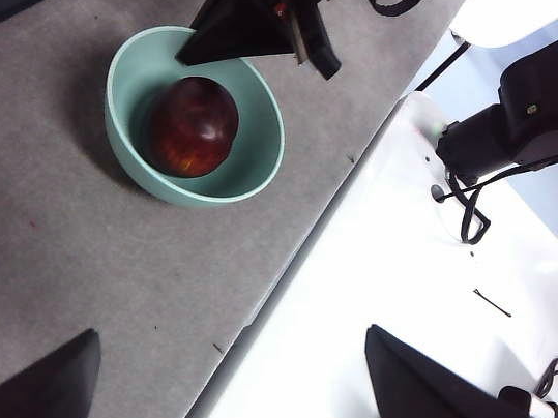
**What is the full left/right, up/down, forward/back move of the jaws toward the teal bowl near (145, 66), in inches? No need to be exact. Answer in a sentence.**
Move 2 in left, 2 in up and 9 in forward.

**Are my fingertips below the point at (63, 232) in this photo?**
Yes.

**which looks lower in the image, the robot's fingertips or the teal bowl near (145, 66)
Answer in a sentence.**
The robot's fingertips are lower in the image.

